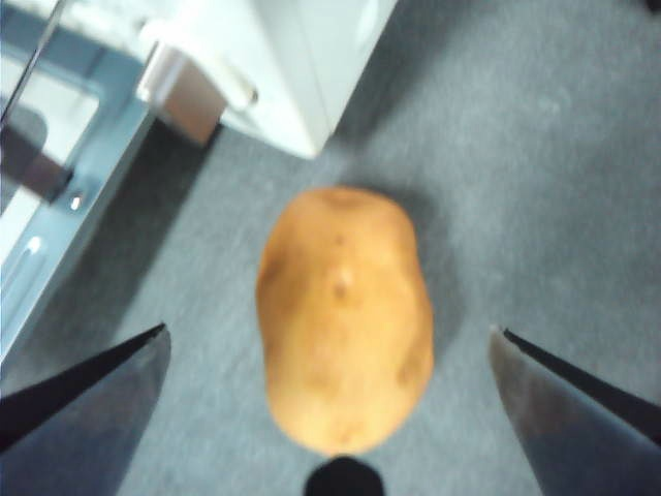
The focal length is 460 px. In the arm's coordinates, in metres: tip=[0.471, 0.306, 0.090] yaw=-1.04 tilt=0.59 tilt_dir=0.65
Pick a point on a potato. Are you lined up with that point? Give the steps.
Potato: at (345, 316)
Where the gripper would land: (341, 337)
Error right in the picture ≈ 0.001 m
Error up in the picture ≈ 0.006 m
Picture right, in the arm's axes = (cos(yaw), sin(yaw)) = (cos(-1.04), sin(-1.04)) = (0.506, -0.862)
Picture up, in the arm's axes = (-sin(yaw), cos(yaw)) = (0.862, 0.506)
Move = error right × picture right + error up × picture up = 0.001 × (0.506, -0.862) + 0.006 × (0.862, 0.506) = (0.006, 0.002) m
Goal = tip + move = (0.471, 0.306) + (0.006, 0.002) = (0.477, 0.308) m
Length of the move = √(0.006² + 0.002²) = 0.006 m
Lined up (within 0.02 m)? 0.006 < 0.02, so yes
